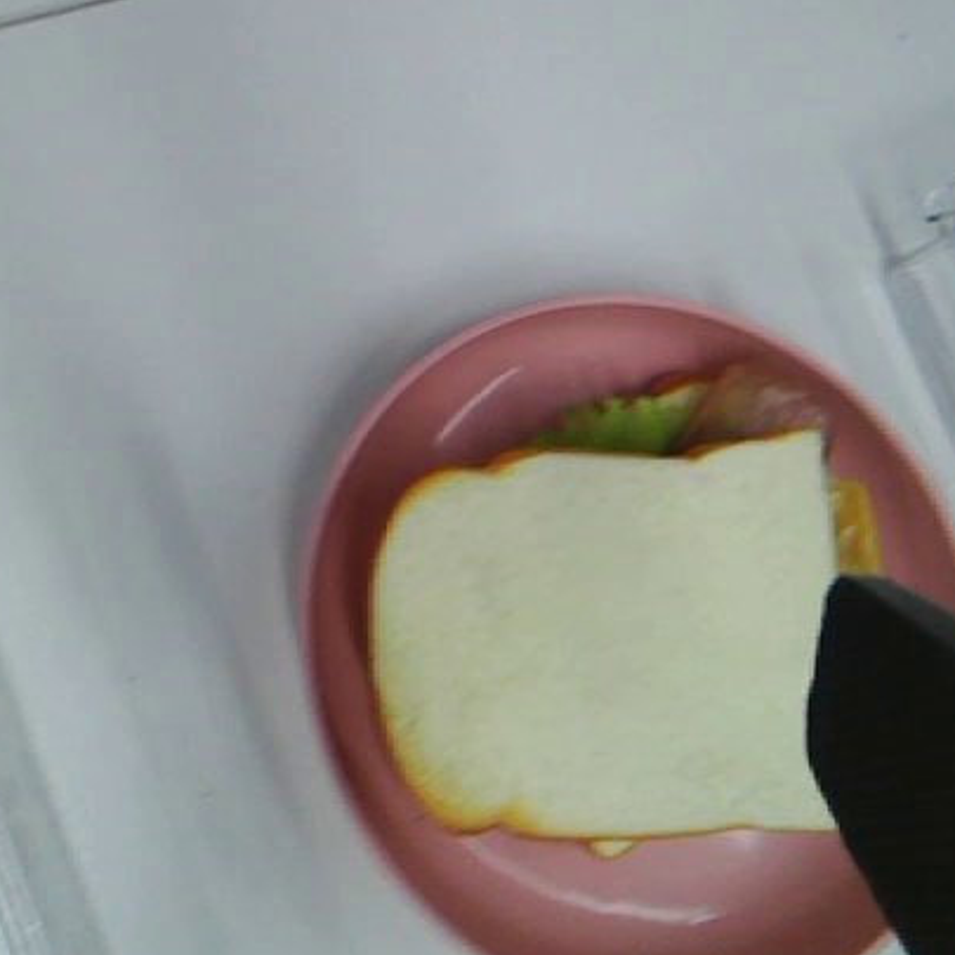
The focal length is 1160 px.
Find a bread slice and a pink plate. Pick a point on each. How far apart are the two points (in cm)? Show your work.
Bread slice: pixel (597, 623), depth ≈ 32.4 cm
Pink plate: pixel (722, 906), depth ≈ 35.2 cm
Difference in the image plane ≈ 10.0 cm
Depth difference = 35.2 − 32.4 = 2.8 cm
Distance = √(difference in the image plane² + depth difference²) = √(10.0² + 2.8²) = 10.4 cm
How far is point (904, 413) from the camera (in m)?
0.40
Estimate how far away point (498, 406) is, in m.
0.37
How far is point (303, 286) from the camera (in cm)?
37.2
